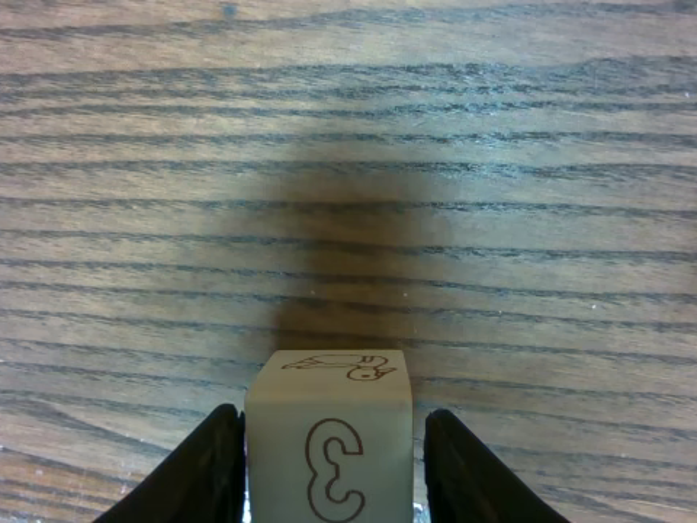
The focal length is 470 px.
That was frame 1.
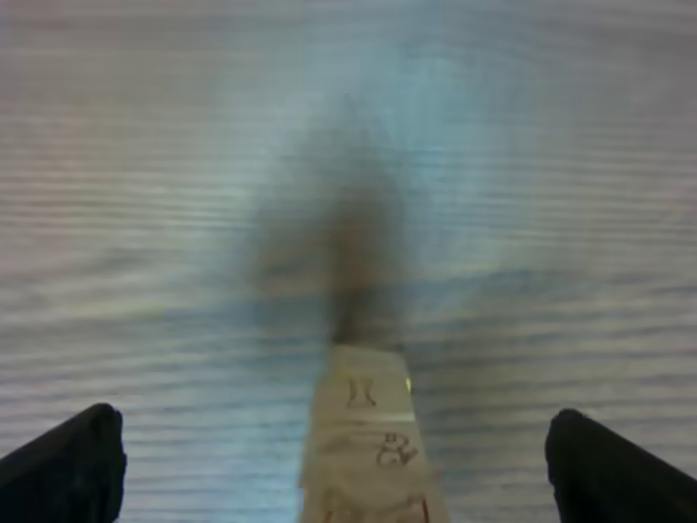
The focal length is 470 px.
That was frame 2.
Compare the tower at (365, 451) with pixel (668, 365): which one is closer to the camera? The tower at (365, 451).
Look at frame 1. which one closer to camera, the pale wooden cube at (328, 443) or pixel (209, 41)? The pale wooden cube at (328, 443).
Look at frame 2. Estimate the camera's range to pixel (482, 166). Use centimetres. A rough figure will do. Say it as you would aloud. Eighteen centimetres.
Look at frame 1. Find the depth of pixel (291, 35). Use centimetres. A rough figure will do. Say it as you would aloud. Eleven centimetres.
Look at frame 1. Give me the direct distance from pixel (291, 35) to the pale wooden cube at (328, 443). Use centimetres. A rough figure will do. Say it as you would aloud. Nine centimetres.
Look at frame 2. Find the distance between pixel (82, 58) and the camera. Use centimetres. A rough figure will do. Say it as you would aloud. Eighteen centimetres.
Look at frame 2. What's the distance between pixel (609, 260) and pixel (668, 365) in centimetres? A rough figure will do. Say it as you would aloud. Five centimetres.
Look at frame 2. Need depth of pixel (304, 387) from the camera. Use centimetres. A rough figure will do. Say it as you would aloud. Nineteen centimetres.
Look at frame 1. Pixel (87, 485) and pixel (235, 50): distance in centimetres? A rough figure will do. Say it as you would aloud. Twelve centimetres.
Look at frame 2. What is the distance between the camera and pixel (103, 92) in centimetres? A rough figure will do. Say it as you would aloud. Eighteen centimetres.
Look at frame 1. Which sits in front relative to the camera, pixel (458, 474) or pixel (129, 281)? Pixel (458, 474).
